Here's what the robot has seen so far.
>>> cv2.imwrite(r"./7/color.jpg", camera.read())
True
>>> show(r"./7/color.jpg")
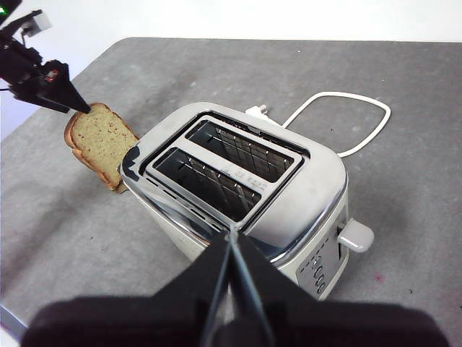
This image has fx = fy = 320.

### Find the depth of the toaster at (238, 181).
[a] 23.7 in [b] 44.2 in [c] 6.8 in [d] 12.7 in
d

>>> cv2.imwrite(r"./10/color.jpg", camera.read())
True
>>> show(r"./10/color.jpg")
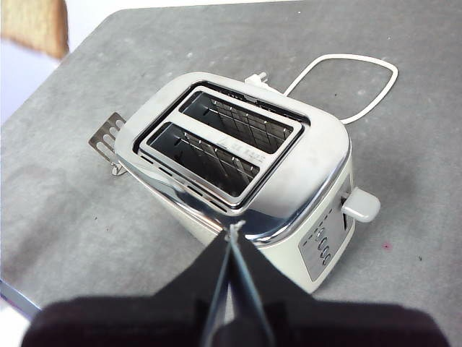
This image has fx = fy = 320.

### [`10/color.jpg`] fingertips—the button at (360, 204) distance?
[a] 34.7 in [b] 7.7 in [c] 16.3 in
b

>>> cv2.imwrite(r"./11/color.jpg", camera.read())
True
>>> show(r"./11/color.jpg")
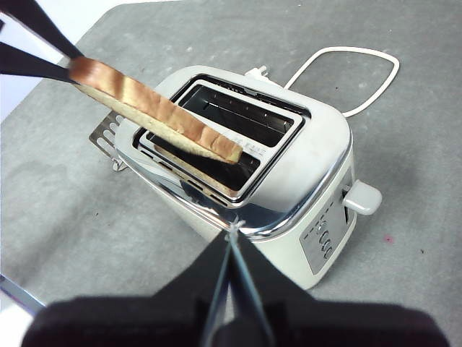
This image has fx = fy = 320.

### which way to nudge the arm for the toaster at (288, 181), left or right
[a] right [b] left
a

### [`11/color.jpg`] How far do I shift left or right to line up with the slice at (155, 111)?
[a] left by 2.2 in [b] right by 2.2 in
a

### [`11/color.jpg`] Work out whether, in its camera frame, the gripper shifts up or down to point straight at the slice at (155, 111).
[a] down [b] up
b

